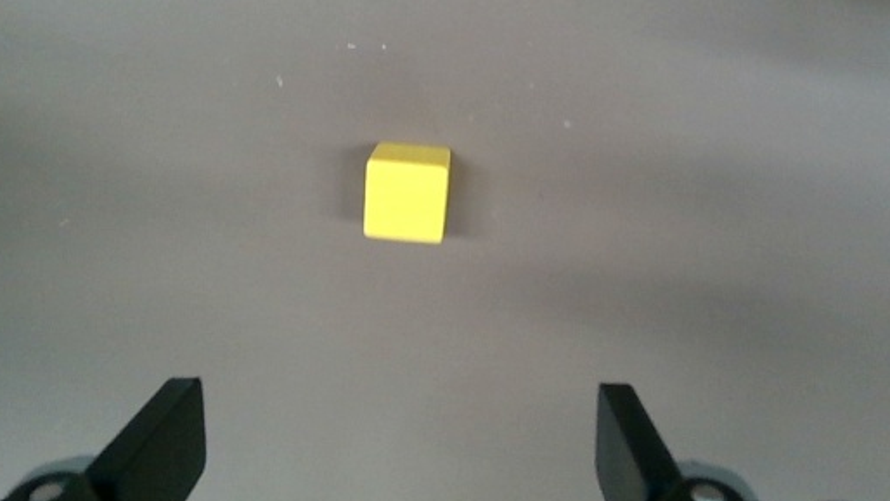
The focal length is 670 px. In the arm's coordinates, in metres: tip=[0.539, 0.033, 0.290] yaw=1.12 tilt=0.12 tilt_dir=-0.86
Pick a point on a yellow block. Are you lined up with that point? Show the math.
Yellow block: at (406, 174)
Spot straight below the gripper: (449, 155)
Error right in the picture ≈ -0.026 m
Error up in the picture ≈ -0.007 m
Picture right, in the arm's axes = (cos(yaw), sin(yaw)) = (cos(1.12), sin(1.12)) = (0.436, 0.900)
Picture up, in the arm's axes = (-sin(yaw), cos(yaw)) = (-0.900, 0.436)
Move = error right × picture right + error up × picture up = -0.026 × (0.436, 0.900) + (-0.007) × (-0.900, 0.436) = (-0.005, -0.026) m
New position = tip + move = (0.539, 0.033) + (-0.005, -0.026) = (0.534, 0.007) m
Distance to move = √((-0.005)² + (-0.026)²) = 0.026 m
Lined up (within 0.02 m)? 0.026 ≥ 0.02, so no
